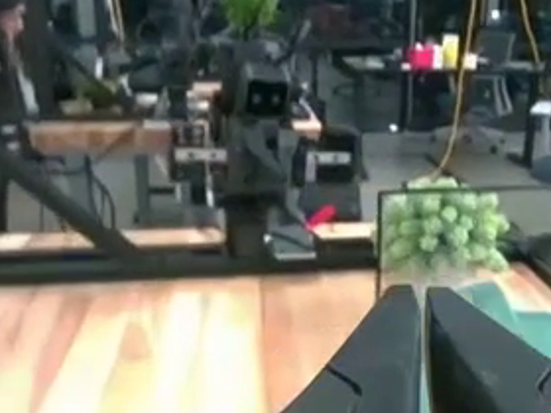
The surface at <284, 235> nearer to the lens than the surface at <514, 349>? No.
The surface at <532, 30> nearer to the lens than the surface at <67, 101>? No.
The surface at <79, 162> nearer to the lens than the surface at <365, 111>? Yes.
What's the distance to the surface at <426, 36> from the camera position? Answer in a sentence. The camera is separated from the surface at <426, 36> by 15.3 feet.
